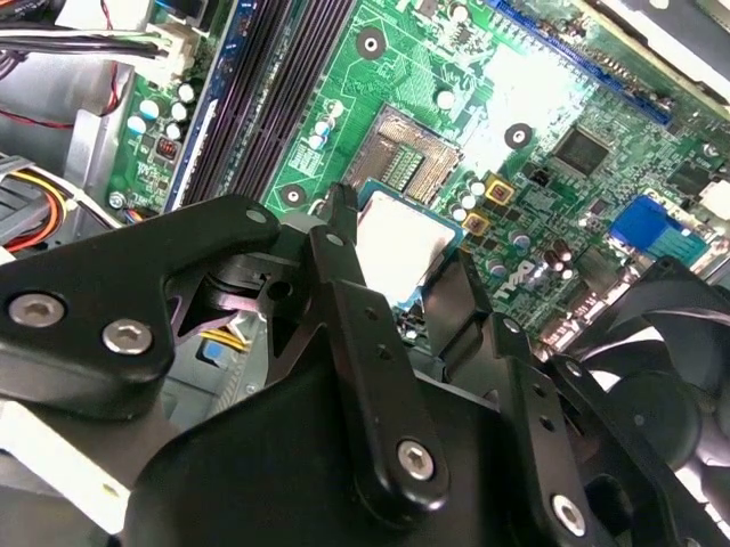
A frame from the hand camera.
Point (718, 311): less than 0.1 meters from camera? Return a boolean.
false
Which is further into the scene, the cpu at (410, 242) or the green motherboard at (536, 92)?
the green motherboard
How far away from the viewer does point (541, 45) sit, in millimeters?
180 millimeters
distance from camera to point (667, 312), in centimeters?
16.7 centimeters
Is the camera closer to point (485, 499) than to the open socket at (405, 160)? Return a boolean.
true
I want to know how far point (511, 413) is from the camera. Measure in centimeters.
8.9 centimeters
